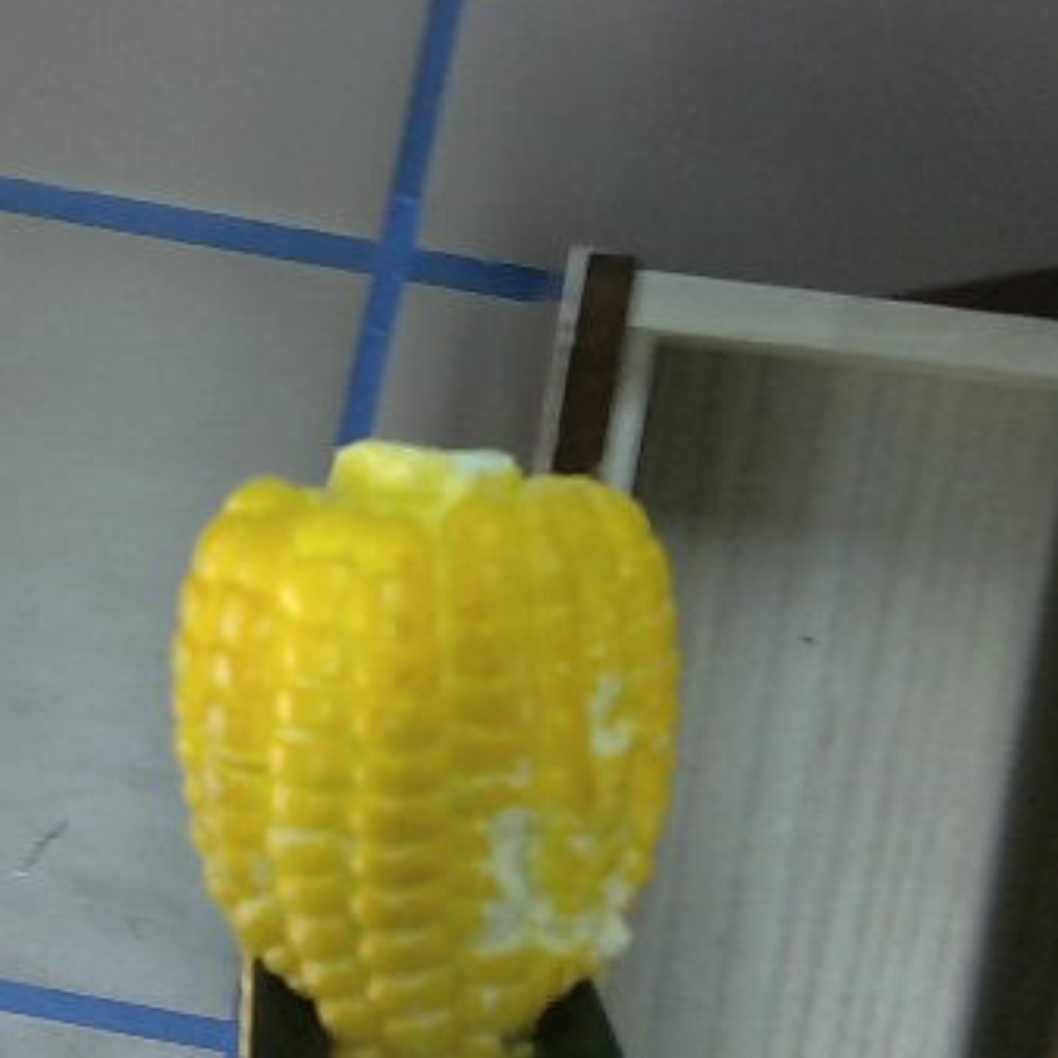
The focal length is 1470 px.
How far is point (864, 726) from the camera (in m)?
0.427
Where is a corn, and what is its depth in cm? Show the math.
Position in the image: (431, 660)
Edge pixels: (202, 853), (651, 853)
Apparent size = 651 - 202 = 449 px
True size ≈ 4.3 cm
Distance = focal length × true size / apparent size = 1470 × 4.3 / 449 = 14.1 cm
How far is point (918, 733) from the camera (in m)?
0.424
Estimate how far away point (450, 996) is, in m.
0.135
